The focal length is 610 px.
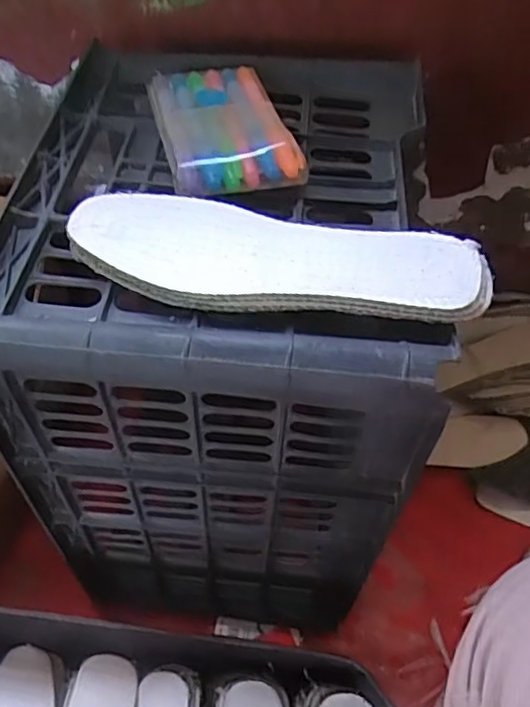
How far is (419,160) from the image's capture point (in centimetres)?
73.5

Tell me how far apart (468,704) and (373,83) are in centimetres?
45.0

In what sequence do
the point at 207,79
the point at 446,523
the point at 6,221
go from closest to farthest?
the point at 6,221
the point at 207,79
the point at 446,523

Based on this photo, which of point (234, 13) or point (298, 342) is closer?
point (298, 342)

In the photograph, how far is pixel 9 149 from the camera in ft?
2.322

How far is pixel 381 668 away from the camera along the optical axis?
652 mm

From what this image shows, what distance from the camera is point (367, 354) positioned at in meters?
0.312

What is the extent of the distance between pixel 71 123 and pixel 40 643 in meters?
0.470

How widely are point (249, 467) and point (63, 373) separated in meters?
0.143

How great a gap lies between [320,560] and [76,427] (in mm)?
264

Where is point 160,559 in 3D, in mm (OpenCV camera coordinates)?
(-97, 192, 562)

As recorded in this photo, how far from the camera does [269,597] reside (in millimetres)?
633

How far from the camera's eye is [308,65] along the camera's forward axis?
502 millimetres

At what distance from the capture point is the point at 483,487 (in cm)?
77.3

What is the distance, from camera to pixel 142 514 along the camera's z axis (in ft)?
1.591

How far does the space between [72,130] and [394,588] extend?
0.571 meters

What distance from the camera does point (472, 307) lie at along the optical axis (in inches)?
12.66

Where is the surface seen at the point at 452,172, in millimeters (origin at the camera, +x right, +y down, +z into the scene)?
(224, -217, 750)

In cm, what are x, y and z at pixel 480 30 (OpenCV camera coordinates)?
(20.9, -31.5, 61.4)

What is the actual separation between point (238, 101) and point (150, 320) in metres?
0.200

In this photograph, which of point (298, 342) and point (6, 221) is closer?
point (298, 342)

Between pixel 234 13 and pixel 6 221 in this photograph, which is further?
pixel 234 13

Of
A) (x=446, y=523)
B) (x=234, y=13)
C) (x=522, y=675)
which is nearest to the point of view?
(x=522, y=675)
